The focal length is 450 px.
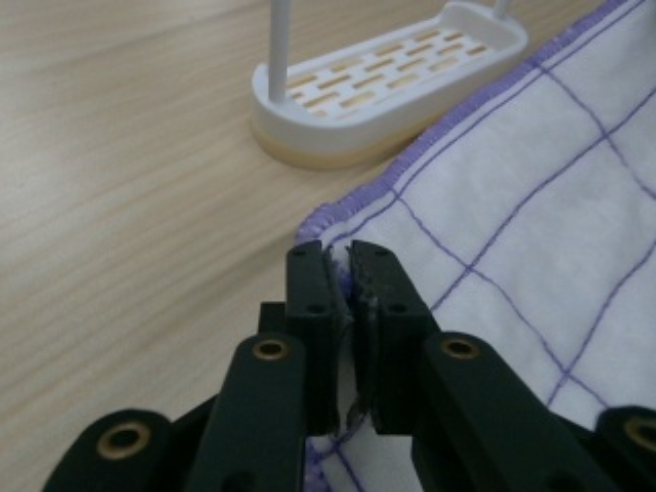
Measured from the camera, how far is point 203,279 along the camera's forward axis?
0.16 m

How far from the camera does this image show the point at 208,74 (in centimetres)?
24.6

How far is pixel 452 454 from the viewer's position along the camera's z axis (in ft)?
0.21

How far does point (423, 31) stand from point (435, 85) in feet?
0.25

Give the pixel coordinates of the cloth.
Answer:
(587,206)

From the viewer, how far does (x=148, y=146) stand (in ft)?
0.67

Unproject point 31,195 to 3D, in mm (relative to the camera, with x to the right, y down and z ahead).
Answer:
(-125, -21, 179)

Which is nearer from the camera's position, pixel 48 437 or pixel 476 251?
pixel 48 437

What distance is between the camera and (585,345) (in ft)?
0.48

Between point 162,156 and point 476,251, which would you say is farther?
point 162,156

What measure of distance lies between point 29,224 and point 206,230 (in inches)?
2.78

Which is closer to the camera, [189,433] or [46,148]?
[189,433]

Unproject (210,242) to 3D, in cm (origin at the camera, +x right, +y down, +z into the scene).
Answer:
(-4.7, -0.1, 17.4)

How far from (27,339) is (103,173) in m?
0.08

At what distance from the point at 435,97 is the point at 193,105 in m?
0.12

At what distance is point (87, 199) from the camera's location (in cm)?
18.1

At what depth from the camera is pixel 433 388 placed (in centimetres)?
6.6

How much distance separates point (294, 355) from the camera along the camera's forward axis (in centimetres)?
6.8
